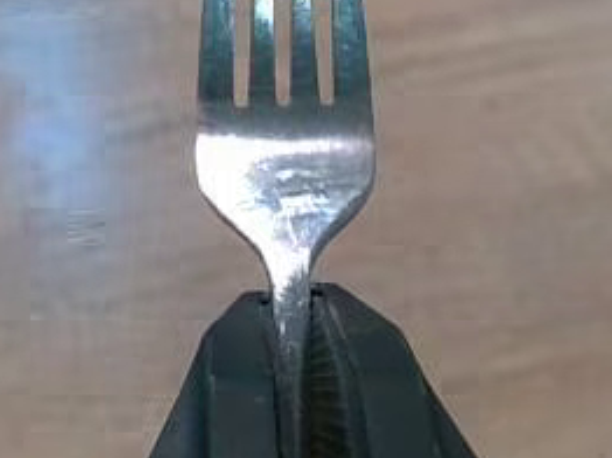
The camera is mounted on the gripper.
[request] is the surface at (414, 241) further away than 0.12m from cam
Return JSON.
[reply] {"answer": true}
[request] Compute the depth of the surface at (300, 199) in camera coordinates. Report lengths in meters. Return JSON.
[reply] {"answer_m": 0.122}
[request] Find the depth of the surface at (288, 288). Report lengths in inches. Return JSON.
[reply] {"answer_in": 4.3}
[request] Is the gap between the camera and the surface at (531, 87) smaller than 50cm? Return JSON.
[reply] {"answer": true}
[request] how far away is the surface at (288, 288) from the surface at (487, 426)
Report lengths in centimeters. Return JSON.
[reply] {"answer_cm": 15.2}
